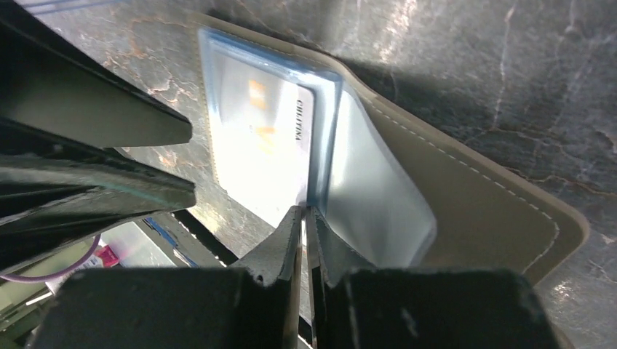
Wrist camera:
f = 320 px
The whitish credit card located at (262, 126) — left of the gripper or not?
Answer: Yep
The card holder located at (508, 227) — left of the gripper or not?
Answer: Nope
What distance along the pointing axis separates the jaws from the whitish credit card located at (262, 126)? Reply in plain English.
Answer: For the fingertips to be even with the whitish credit card located at (262, 126), the arm must advance 0.022 meters.
